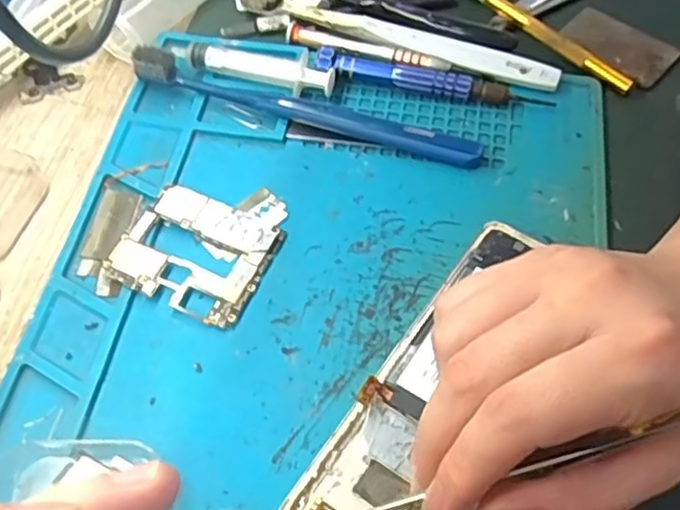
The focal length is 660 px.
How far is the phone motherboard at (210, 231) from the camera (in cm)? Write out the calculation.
Endpoints: (127, 230), (266, 270)
Real span ≈ 6.7 cm
Apparent span = √((266 - 127)² + (270 - 230)²) = 145 px
Depth = focal length × real span / apparent span = 660 × 6.7 / 145 = 30.5 cm
